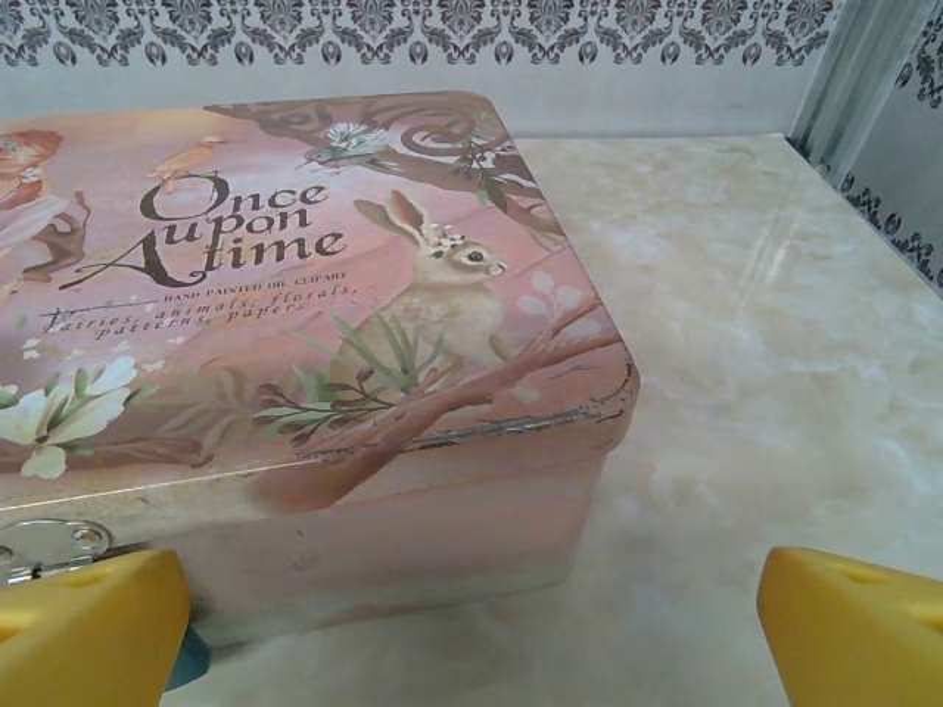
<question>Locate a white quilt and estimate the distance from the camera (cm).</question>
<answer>I can't see the white quilt here.</answer>
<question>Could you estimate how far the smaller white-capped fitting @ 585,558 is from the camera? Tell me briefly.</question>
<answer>I can't spot any smaller white-capped fitting.</answer>
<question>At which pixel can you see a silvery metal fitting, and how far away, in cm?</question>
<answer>53,544, 11.0 cm</answer>
